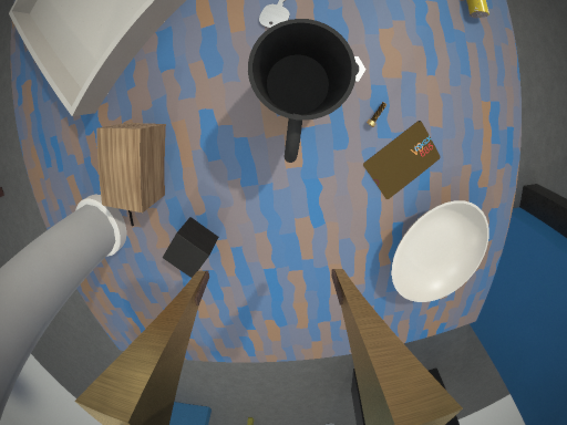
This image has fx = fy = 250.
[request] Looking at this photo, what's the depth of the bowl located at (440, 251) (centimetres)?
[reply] Approx. 29.6 cm.
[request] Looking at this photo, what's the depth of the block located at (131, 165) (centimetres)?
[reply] Approx. 20.8 cm.
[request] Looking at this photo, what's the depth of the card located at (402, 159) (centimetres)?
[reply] Approx. 25.3 cm.
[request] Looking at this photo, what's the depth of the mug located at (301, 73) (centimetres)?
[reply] Approx. 21.9 cm.
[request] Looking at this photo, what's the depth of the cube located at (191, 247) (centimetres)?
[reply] Approx. 25.5 cm.
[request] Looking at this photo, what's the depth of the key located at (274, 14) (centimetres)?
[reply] Approx. 19.5 cm.
